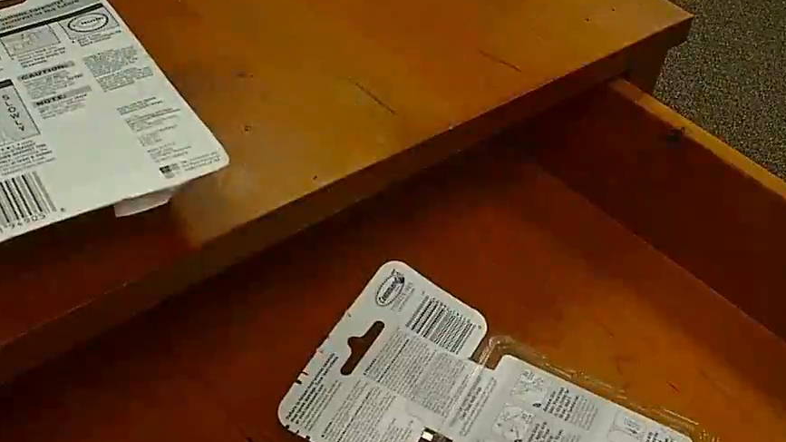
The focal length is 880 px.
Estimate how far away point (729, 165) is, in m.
0.457
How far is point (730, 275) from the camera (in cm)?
48.9
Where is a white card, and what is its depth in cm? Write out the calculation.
Location: (391, 376)
Endpoints: (330, 335), (466, 425)
Span in the image = √((466 - 330)² + (425 - 335)²) = 163 px
Real span ≈ 7.1 cm
Distance from the camera = focal length × real span / span in the image = 880 × 7.1 / 163 = 38.3 cm
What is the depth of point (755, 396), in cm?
45.1
